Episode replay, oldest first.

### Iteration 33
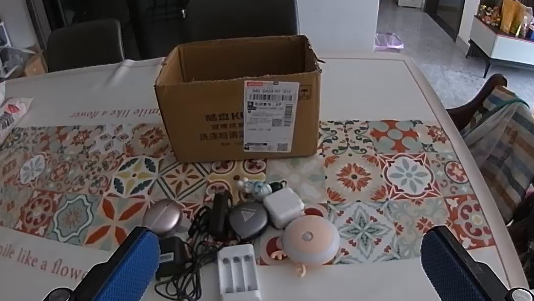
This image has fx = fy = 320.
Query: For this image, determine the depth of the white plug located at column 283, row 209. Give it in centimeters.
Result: 40.7

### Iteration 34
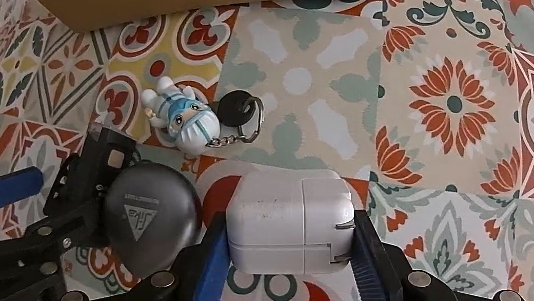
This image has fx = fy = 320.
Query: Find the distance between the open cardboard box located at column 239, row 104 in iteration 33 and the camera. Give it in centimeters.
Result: 44.2
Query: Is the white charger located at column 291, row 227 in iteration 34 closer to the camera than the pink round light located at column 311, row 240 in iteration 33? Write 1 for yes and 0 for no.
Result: 1
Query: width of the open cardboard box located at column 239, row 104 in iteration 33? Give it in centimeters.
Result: 23.4
